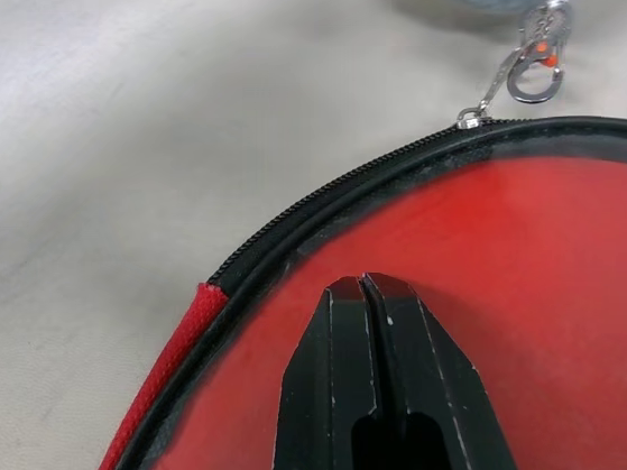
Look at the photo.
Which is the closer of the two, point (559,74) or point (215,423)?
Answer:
point (215,423)
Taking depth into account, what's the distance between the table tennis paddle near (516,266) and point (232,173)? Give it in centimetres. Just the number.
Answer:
8.2
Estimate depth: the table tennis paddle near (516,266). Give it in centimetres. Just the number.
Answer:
10.4
